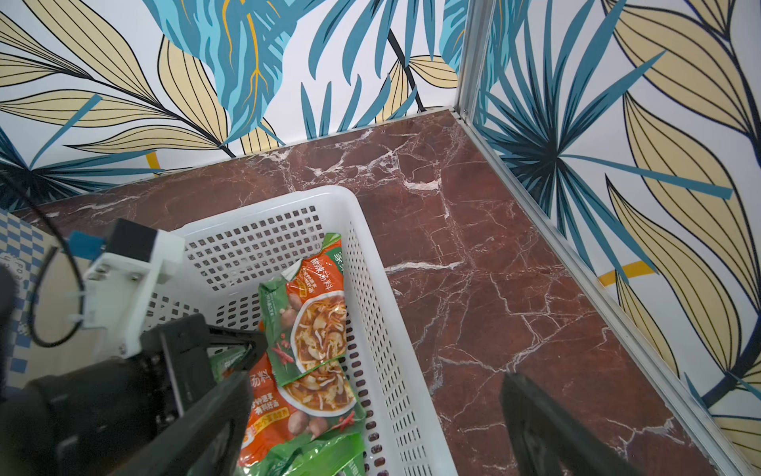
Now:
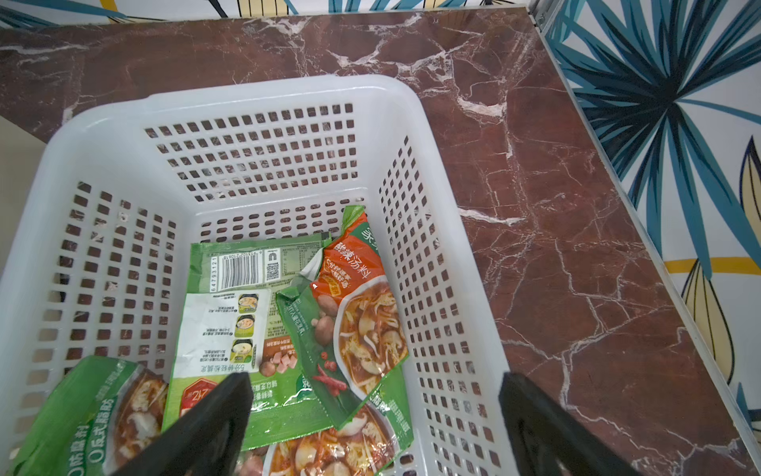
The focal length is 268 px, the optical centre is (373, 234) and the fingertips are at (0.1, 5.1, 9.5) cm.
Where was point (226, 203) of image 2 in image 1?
[235, 288]
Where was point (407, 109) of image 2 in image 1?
[348, 203]
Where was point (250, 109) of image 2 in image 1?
[247, 221]
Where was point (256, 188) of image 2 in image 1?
[256, 273]
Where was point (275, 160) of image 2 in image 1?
[267, 251]
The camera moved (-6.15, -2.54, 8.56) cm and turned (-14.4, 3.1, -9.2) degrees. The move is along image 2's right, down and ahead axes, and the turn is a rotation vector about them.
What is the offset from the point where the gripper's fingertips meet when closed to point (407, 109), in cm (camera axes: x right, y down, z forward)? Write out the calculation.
Match in image 1: (348, 203)
Lens distortion: small
Without the rotation = (348, 203) rotated by (14.4, -3.1, 9.2) degrees = (342, 126)
Disparity in x = 342 − 407 = -65 px
Pixels from centre = 342 − 373 = -31 px
Depth = (focal length × move right − pixels from centre × move ahead) / disparity = (268 × (-6.15) − (-31) × 8.56) / (-65) = (-1648.2 − (-265.36)) / (-65) = -1382.84 / (-65) = 21.3 cm
Right of the camera ≈ 2.6 cm
Down from the camera ≈ -9.2 cm
Offset = (right, down, depth) − fingertips = (2.6, -9.2, 21.3) − (0.1, 5.1, 9.5) = (2.5, -14.3, 11.8) cm
Is that point where the fingertips would close? no
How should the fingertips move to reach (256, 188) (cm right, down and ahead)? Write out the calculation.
Match in image 1: (256, 273)
Lens distortion: small
Without the rotation = (256, 273) rotated by (14.4, -3.1, 9.2) degrees = (238, 185)
Disparity in x = 238 − 256 = -18 px
Pixels from centre = 238 − 373 = -135 px
Depth = (focal length × move right − pixels from centre × move ahead) / disparity = (268 × (-6.15) − (-135) × 8.56) / (-18) = (-1648.2 − (-1155.6)) / (-18) = -492.6 / (-18) = 27.4 cm
Right of the camera ≈ -12.0 cm
Down from the camera ≈ -4.4 cm
Offset = (right, down, depth) − fingertips = (-12.0, -4.4, 27.4) − (0.1, 5.1, 9.5) = (-12.1, -9.5, 17.9) cm
Is that point where the fingertips would close? no
